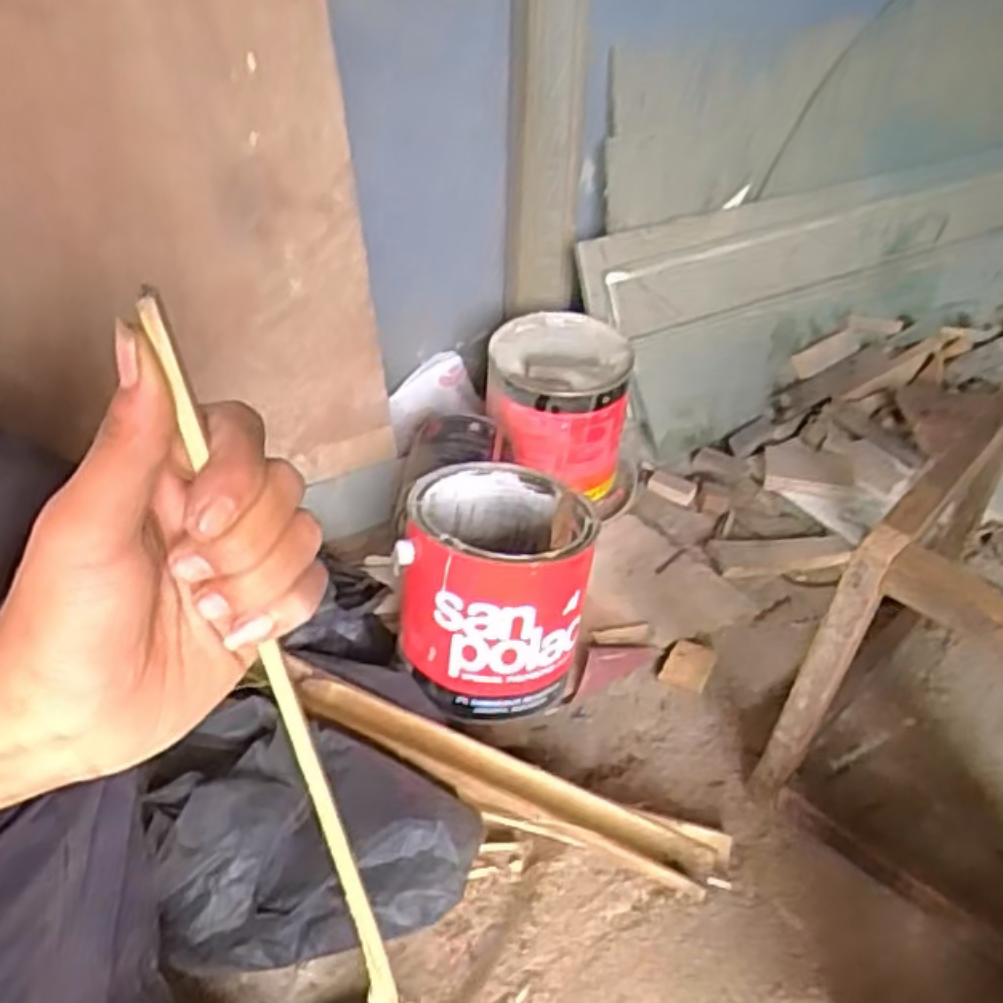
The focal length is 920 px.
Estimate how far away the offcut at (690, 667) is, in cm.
82.3
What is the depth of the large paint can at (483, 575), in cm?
75.6
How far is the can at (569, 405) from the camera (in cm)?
100.7
